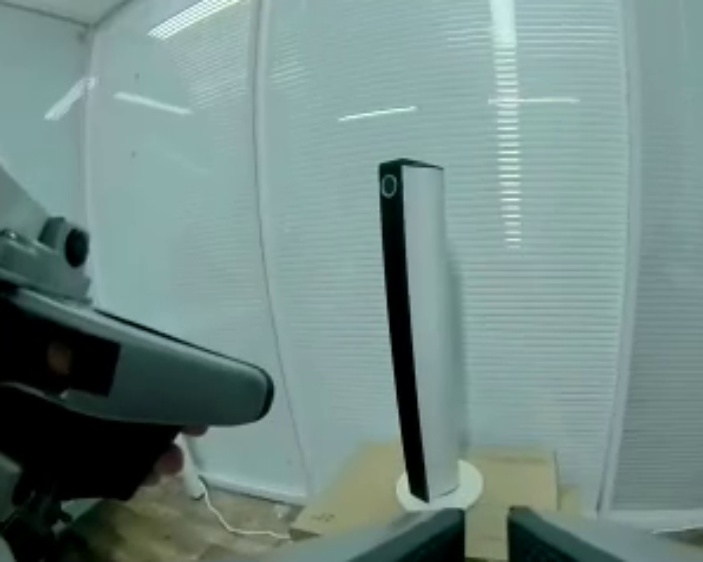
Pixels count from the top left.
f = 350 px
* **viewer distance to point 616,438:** 80.8 cm
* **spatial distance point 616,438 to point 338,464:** 100.8 cm
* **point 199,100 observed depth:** 135.8 cm
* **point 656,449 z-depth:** 75.6 cm
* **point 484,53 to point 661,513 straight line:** 162.7 cm
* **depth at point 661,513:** 74.9 cm
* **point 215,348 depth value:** 147.4 cm
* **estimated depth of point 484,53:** 88.8 cm
